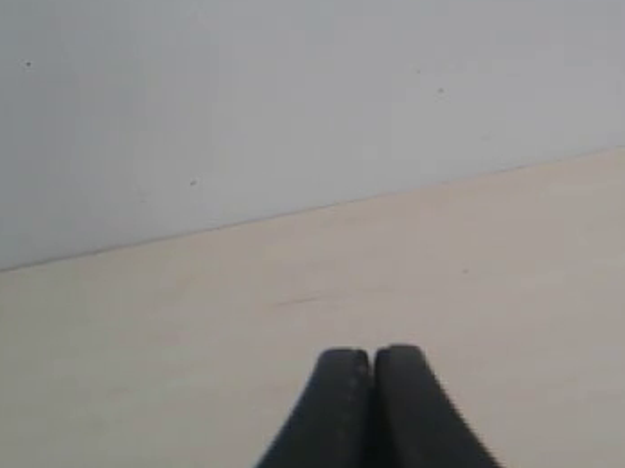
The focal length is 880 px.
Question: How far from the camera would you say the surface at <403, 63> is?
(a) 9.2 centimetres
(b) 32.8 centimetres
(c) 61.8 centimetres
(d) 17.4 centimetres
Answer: c

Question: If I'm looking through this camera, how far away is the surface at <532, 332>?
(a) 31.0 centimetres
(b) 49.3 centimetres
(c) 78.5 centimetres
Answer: b

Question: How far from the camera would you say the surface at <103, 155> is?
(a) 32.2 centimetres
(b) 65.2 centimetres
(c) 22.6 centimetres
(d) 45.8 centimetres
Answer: b

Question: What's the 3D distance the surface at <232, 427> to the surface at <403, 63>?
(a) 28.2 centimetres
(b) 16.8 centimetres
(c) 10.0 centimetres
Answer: a

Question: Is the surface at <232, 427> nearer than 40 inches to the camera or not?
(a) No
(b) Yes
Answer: b

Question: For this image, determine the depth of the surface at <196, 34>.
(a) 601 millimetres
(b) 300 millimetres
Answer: a

